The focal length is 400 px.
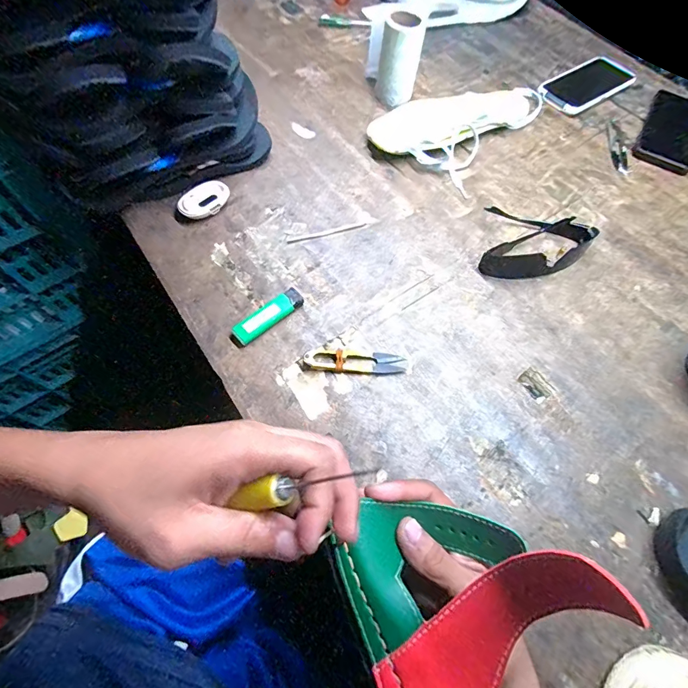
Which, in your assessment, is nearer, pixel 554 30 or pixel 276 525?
pixel 276 525

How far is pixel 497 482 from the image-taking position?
355mm

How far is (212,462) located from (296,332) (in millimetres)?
239

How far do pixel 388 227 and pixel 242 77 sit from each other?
24.4cm

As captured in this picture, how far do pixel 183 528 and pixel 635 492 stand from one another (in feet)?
1.239

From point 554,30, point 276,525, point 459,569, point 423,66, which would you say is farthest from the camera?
point 554,30

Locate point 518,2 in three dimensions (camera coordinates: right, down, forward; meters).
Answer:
(0.301, -0.587, 0.682)

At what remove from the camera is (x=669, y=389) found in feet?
1.306

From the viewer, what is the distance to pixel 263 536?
0.193 metres

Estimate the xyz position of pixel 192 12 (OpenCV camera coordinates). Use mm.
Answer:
(-143, -313, 374)

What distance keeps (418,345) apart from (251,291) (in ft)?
0.629

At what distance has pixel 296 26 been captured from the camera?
2.174 feet

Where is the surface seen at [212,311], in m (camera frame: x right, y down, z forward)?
(-0.141, -0.035, 0.424)

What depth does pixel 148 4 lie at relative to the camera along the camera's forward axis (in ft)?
1.152

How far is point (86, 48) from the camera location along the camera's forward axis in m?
0.349

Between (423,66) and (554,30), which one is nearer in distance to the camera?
(423,66)

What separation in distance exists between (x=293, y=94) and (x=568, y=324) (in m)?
0.498

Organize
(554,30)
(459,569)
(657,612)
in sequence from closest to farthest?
1. (459,569)
2. (657,612)
3. (554,30)

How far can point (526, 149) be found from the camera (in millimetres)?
553

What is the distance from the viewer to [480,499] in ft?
1.143

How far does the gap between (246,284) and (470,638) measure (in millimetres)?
364

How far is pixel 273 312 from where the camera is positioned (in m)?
0.414

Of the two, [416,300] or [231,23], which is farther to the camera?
[231,23]
